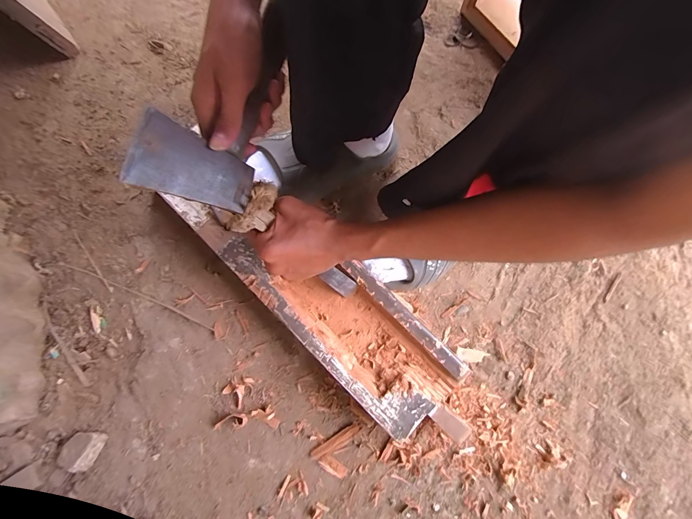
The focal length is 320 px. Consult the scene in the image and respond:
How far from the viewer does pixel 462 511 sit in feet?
1.45

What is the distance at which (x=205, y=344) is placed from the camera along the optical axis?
1.585 ft

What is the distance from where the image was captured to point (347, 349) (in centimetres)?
45.3

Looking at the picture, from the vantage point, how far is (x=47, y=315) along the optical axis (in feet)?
1.67

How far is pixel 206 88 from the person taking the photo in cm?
28.9

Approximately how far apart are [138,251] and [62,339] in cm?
17.3

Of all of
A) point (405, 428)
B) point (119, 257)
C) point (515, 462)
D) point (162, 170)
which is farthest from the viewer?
point (119, 257)

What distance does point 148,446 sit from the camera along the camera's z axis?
17.98 inches

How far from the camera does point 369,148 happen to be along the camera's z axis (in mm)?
486

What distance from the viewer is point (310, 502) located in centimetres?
44.0

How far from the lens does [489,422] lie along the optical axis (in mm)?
465

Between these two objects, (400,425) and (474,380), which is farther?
(474,380)

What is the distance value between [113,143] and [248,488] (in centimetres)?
59.6

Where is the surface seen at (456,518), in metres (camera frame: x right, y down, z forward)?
(0.150, 0.352, 0.439)

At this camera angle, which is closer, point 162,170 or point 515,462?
point 162,170

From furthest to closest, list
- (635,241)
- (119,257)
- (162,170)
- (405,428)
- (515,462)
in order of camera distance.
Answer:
(119,257)
(515,462)
(405,428)
(162,170)
(635,241)

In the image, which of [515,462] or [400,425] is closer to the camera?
[400,425]

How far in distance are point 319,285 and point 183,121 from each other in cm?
38.8

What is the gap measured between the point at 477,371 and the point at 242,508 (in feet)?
1.25

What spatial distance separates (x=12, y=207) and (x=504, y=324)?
82.7 cm

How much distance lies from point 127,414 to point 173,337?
12.4cm

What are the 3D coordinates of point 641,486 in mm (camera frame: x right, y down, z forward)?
(407, 313, 445)

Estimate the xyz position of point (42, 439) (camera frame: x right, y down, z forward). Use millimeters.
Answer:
(-434, 257, 461)
